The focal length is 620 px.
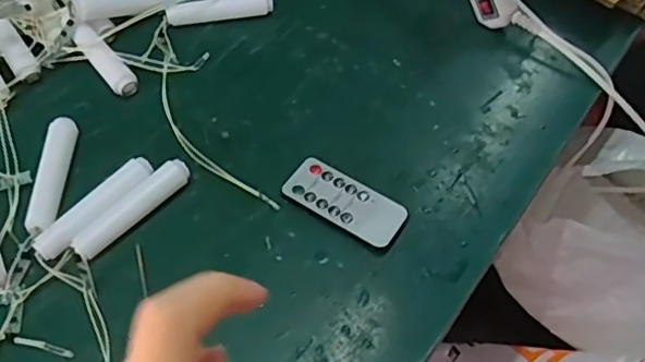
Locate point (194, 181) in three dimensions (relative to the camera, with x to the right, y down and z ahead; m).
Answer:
(-0.091, 0.000, 0.439)

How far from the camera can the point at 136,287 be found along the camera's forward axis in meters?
0.39

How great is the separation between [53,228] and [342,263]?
188 millimetres

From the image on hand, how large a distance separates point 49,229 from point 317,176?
180 mm

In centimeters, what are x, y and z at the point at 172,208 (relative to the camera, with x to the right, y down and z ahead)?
(-10.3, 1.9, 42.6)

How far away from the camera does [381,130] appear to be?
1.551 ft

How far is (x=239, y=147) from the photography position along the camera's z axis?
45.9 centimetres

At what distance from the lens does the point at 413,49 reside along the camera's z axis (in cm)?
53.0

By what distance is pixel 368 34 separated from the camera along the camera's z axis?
54.2 cm

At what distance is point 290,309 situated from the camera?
38.5 cm

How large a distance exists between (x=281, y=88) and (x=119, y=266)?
0.19 meters

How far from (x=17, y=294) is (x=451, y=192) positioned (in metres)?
0.29

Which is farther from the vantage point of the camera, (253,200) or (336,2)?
(336,2)

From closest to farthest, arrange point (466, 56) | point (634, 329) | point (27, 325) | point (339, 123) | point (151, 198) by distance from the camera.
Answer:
point (27, 325) → point (151, 198) → point (339, 123) → point (466, 56) → point (634, 329)

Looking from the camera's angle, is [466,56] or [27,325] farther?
[466,56]

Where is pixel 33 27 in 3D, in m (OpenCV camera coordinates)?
(-0.228, -0.121, 0.488)

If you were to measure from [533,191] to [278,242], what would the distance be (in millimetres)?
186

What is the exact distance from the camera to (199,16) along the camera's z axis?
52.8 centimetres

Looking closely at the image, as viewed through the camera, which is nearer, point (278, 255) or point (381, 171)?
point (278, 255)

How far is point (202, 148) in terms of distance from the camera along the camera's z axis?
457mm

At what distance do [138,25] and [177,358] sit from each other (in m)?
0.42

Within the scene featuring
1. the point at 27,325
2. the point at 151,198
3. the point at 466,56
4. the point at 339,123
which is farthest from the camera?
the point at 466,56

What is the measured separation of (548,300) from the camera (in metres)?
0.71
